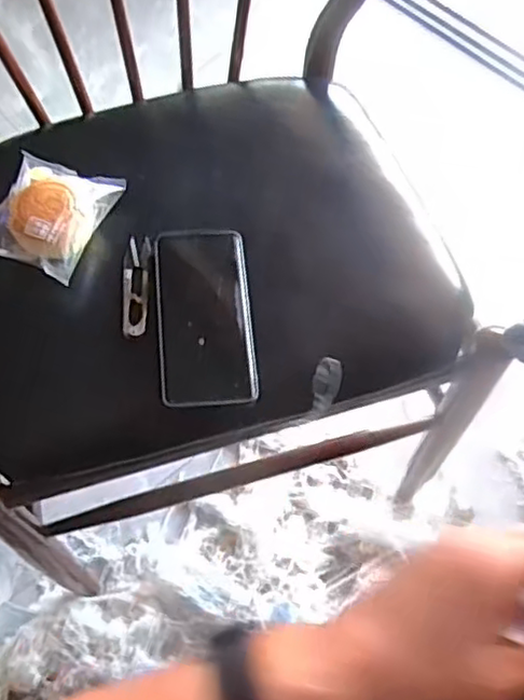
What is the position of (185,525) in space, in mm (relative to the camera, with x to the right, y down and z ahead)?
(-100, 229, 906)

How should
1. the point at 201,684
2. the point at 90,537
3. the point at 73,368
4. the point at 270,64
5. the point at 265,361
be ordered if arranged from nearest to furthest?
1. the point at 201,684
2. the point at 265,361
3. the point at 73,368
4. the point at 90,537
5. the point at 270,64

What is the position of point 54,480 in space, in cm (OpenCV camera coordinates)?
(-17.3, 10.8, 57.4)

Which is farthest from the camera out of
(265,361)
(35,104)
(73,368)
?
(35,104)

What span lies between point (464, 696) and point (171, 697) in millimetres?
121

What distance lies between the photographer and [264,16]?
1.44 m

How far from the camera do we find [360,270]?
0.61m

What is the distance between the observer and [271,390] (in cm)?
55.0

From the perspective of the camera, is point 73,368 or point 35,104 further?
point 35,104

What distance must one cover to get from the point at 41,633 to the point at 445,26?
1.07 m

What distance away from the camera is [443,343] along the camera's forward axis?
599 mm

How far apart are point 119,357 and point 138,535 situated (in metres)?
0.36

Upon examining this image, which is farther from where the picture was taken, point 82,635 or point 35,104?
point 82,635

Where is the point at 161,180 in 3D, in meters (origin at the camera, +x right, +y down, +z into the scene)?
(-0.094, -0.156, 0.646)

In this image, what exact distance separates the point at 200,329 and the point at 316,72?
0.33 meters

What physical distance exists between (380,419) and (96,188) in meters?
0.54

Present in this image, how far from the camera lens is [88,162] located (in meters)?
0.67

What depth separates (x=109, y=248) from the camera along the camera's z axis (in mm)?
626

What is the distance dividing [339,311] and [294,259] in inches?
2.38

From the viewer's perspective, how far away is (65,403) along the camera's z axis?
2.037 ft

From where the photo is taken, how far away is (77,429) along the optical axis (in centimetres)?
63.1

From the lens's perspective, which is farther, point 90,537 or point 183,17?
point 90,537

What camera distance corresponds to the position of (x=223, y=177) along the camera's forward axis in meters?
0.65
